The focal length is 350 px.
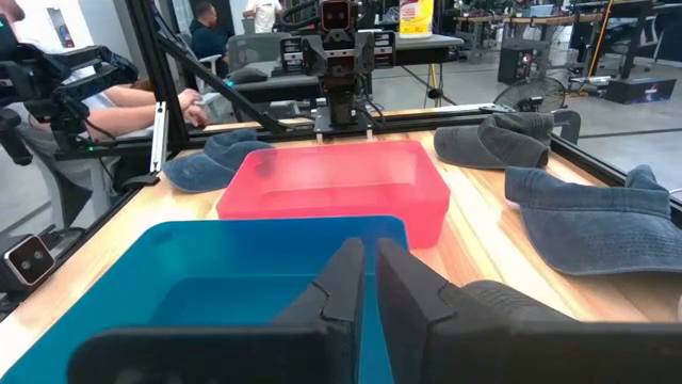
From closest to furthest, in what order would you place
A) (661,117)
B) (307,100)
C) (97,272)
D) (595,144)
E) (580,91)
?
(97,272)
(307,100)
(595,144)
(661,117)
(580,91)

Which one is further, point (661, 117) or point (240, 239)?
point (661, 117)

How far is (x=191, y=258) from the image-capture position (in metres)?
0.36

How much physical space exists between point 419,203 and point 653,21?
4790 millimetres

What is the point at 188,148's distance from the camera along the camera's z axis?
767mm

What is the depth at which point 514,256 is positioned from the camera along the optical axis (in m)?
0.38

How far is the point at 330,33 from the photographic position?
540mm

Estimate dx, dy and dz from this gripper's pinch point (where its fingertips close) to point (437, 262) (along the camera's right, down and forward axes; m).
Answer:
(0.097, 0.057, 0.267)

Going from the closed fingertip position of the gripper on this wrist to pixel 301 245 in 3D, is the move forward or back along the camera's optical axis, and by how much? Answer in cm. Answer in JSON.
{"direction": "forward", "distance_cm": 24.2}

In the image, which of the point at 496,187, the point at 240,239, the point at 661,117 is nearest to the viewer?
the point at 240,239

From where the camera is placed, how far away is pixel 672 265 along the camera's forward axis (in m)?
0.29

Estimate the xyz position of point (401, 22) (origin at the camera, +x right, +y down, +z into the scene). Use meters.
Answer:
(0.202, -0.553, 1.114)

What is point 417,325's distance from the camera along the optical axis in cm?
7.0

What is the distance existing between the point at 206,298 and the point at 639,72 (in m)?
5.02

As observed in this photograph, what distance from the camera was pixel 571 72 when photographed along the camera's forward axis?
3704 millimetres

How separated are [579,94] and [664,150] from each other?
57.73 inches

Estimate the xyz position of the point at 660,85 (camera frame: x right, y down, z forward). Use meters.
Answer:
(3.243, -1.089, 3.454)

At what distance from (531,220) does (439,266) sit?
0.13 metres

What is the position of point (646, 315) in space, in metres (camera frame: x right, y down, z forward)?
(0.267, 0.105, 0.297)

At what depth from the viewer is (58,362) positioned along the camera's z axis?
23.2cm

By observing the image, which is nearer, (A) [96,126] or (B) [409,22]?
(A) [96,126]

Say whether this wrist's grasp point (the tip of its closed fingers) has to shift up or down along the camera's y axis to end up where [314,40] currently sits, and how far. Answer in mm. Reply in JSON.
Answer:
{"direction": "up", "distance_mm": 255}

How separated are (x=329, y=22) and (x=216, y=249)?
388 millimetres

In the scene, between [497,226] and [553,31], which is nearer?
[497,226]

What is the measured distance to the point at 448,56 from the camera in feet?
3.47

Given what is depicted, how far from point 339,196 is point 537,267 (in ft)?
0.89

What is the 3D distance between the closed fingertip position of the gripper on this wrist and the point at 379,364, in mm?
200
